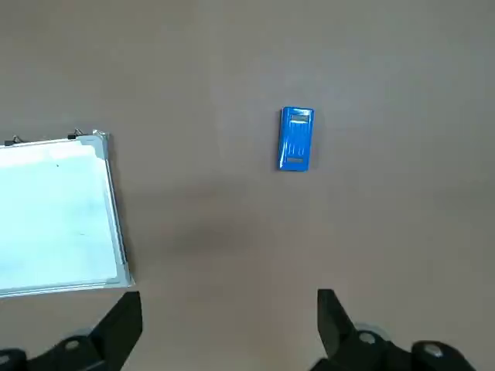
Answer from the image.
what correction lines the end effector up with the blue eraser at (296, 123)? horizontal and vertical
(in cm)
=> Right: 8.9 cm, then up: 12.1 cm.
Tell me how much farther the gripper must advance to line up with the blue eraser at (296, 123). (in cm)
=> 37.5 cm.
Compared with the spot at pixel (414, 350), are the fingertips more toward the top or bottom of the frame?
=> Top.
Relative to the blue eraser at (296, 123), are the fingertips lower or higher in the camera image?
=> Lower.
